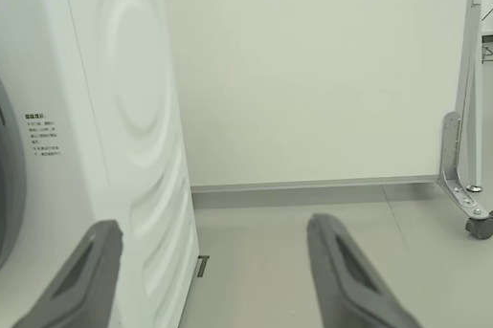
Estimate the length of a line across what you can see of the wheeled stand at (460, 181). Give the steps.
Real size ≈ 26.3 cm
Edge pixels: (442, 131), (481, 239)
Size in pixels = √((481 − 442)² + (239 − 131)²) = 115 px
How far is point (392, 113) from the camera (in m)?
1.078
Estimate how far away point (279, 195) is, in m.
1.266
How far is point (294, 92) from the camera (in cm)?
107.5
